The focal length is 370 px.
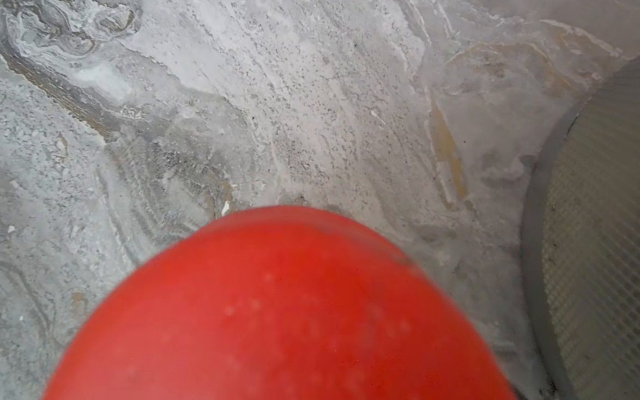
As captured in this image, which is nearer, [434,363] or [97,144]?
[434,363]

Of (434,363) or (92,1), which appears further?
(92,1)

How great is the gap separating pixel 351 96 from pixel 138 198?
0.395ft

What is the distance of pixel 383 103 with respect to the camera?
189 mm

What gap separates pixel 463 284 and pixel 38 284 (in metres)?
0.204

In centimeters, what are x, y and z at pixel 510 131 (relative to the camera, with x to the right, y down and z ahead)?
(9.5, -3.3, 18.8)

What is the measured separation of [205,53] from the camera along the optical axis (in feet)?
0.631

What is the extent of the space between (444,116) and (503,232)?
0.059 m

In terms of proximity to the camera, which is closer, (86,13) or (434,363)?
(434,363)

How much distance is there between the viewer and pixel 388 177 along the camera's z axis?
0.185 meters

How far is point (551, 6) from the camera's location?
0.197 m

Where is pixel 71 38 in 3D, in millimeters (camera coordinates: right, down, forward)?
(-144, -87, 193)

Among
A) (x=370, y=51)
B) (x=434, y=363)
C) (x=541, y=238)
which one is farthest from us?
(x=370, y=51)

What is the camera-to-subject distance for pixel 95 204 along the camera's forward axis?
0.598 feet

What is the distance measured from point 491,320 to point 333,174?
0.094 metres

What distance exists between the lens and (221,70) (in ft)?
0.628

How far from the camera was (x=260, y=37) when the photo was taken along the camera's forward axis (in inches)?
7.63

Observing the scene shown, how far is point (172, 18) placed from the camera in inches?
7.68

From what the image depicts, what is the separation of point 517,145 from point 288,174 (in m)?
0.115

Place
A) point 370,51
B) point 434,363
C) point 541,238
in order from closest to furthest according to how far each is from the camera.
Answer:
point 434,363, point 541,238, point 370,51

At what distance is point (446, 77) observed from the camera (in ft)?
0.628

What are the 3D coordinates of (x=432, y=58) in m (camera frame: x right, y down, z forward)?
(0.060, -0.072, 0.193)

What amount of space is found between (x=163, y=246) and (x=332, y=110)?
10.7 cm
